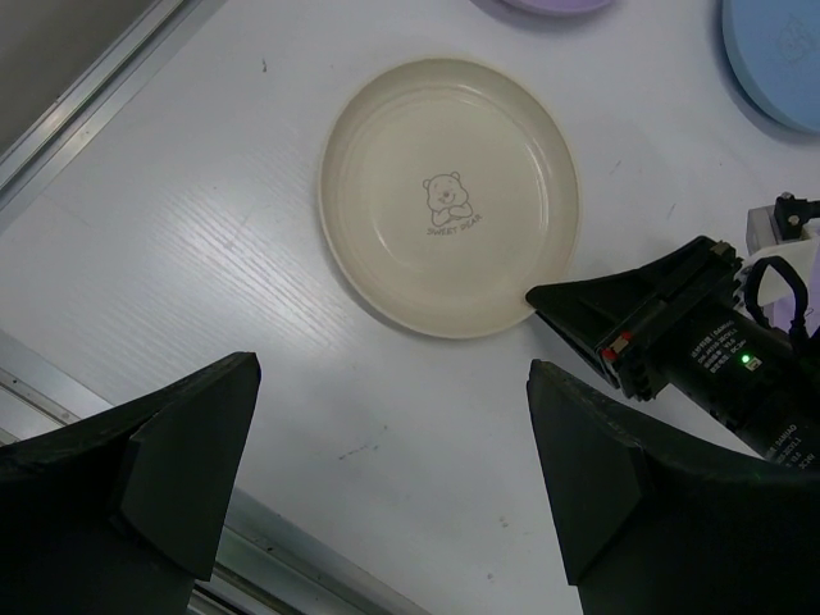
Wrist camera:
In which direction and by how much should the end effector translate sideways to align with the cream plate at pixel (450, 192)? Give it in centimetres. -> right: 3.4cm
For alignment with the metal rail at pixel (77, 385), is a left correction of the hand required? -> yes
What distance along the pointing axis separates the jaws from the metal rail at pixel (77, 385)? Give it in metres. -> 0.080m
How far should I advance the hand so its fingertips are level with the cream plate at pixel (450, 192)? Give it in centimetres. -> 22.9cm
